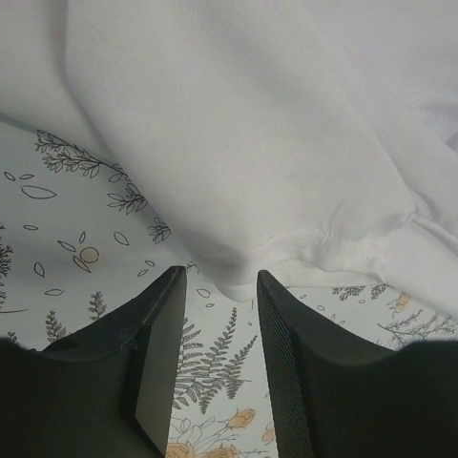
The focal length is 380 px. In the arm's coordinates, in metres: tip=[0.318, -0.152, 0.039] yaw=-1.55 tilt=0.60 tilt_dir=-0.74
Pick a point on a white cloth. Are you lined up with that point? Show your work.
White cloth: at (293, 134)
Where the gripper would land if lowered straight down: (206, 264)
Offset right in the image ≈ 0.035 m
Offset up in the image ≈ 0.053 m
Image right, in the arm's axes = (cos(yaw), sin(yaw)) = (cos(-1.55), sin(-1.55)) = (0.021, -1.000)
Image up, in the arm's axes = (-sin(yaw), cos(yaw)) = (1.000, 0.021)
Move = offset right × image right + offset up × image up = 0.035 × (0.021, -1.000) + 0.053 × (1.000, 0.021) = (0.054, -0.034) m
Goal = tip + move = (0.318, -0.152) + (0.054, -0.034) = (0.372, -0.186) m
Length of the move = √(0.054² + (-0.034)²) = 0.064 m
Lined up (within 0.02 m)? 0.064 ≥ 0.02, so no
